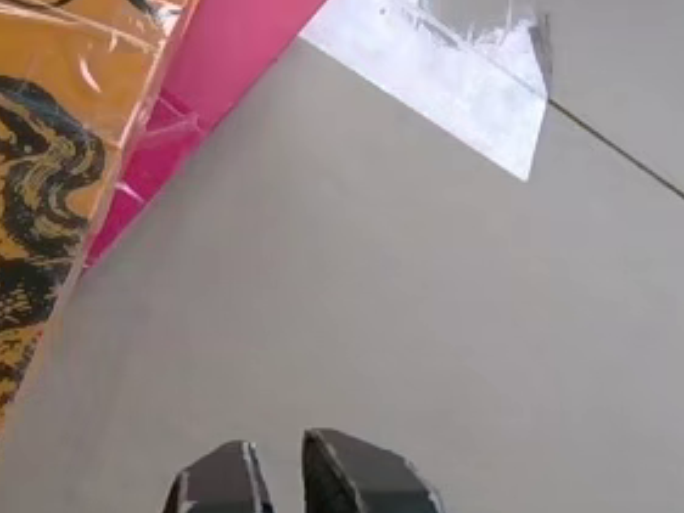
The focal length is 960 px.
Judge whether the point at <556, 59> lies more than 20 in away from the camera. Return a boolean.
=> False
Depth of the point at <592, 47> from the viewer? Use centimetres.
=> 29.2 cm
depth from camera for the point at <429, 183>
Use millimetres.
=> 241 mm
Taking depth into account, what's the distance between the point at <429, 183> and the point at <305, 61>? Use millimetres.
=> 42 mm
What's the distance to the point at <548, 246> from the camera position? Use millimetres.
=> 255 mm
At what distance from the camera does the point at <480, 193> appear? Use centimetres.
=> 24.9 cm
